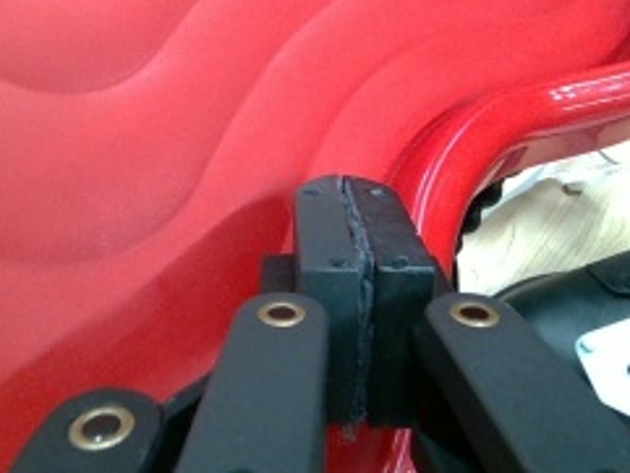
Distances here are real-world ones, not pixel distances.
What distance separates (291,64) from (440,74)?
0.139ft

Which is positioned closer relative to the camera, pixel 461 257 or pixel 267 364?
pixel 267 364

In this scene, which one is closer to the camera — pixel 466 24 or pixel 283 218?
pixel 283 218

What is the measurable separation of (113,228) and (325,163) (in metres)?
0.052

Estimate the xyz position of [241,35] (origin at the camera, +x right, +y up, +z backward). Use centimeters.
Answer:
(-1.7, 4.6, -12.8)

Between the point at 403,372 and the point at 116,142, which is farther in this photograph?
the point at 116,142

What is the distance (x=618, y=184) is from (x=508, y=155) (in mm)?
485

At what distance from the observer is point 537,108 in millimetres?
142

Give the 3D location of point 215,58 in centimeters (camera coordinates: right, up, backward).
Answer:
(-2.2, 4.0, -12.5)

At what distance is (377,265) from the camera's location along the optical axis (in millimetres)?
84

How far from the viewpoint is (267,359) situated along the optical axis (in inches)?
2.60

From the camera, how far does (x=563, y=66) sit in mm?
171

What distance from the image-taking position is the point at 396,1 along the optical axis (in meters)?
0.149

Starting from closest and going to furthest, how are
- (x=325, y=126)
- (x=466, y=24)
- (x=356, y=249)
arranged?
(x=356, y=249), (x=325, y=126), (x=466, y=24)

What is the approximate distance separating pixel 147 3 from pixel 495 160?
0.087 m

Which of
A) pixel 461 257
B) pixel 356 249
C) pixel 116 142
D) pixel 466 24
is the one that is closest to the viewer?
pixel 356 249

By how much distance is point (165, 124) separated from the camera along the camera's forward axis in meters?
0.120

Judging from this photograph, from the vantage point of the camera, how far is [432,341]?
0.247 feet

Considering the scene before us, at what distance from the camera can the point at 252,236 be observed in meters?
0.133

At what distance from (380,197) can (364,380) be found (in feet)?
0.136

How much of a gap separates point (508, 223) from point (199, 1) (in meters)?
0.445

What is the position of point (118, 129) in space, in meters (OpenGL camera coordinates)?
(-0.041, 0.022, -0.115)

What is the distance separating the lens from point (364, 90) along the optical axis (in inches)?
5.65
